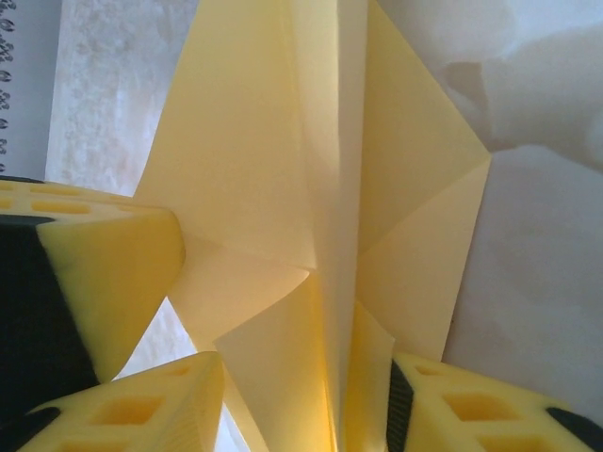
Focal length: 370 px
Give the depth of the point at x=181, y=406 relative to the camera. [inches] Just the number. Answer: 2.6
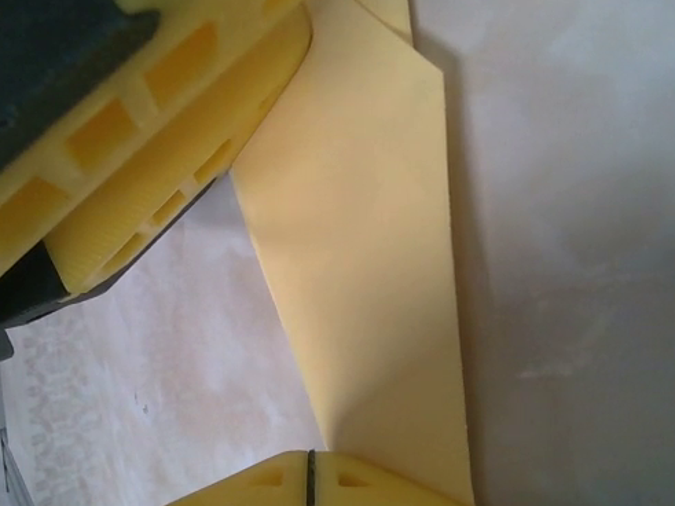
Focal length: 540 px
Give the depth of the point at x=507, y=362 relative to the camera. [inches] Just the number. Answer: 2.7
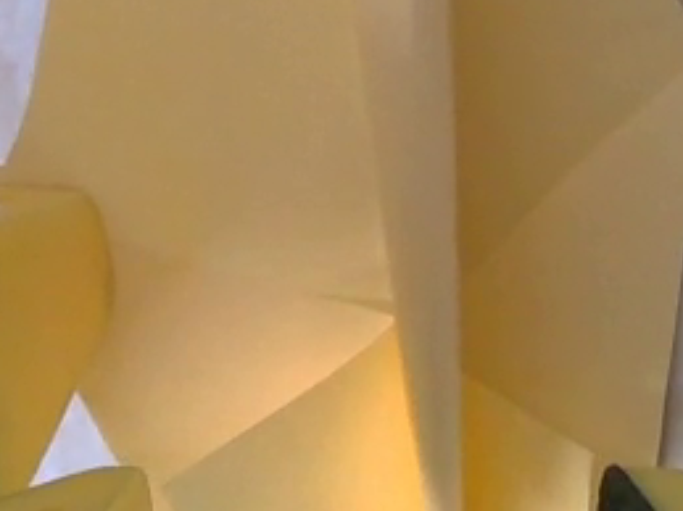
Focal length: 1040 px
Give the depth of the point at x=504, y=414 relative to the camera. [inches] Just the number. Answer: 5.0
